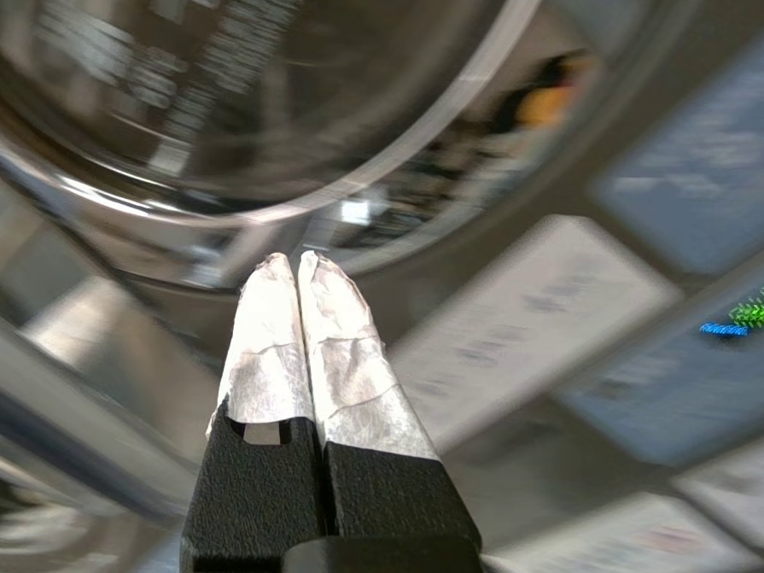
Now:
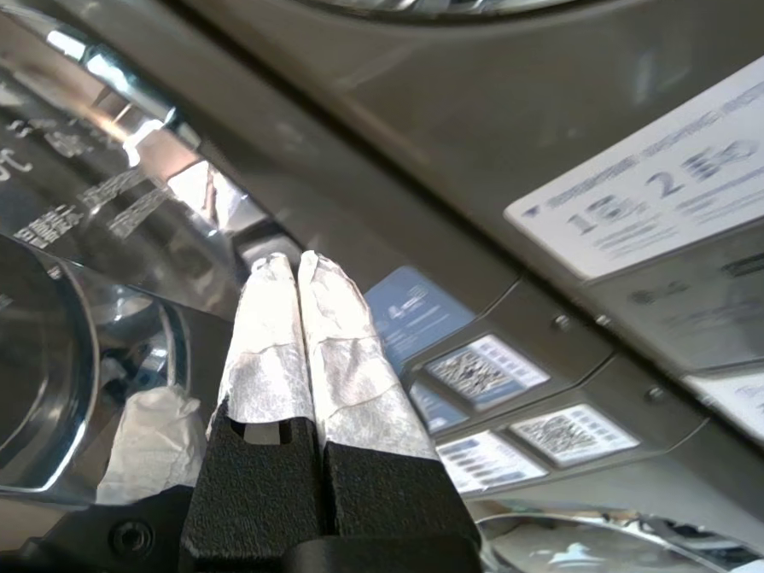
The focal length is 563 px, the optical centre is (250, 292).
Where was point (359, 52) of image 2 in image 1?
[168, 311]
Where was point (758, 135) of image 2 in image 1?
[441, 370]
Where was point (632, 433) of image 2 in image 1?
out of view
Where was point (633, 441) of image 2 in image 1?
out of view
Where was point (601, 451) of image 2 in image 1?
out of view
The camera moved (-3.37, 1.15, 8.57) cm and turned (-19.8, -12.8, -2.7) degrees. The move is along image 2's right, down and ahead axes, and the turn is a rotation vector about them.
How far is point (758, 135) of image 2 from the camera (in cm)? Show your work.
Match in image 1: (441, 370)
Lens distortion: small
Without the rotation = (441, 370) rotated by (19.8, 12.8, 2.7) degrees = (600, 184)
Disparity in x = 600 − 758 = -158 px
Pixels from centre = 600 − 250 = 350 px
Depth = (focal length × move right − pixels from centre × move ahead) / disparity = (563 × (-3.37) − 350 × 8.57) / (-158) = (-1897.31 − 2999.5) / (-158) = -4896.81 / (-158) = 31.0 cm
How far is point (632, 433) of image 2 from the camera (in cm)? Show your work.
Match in image 1: out of view, so can't triangulate
Depth ≈ 57.7 cm
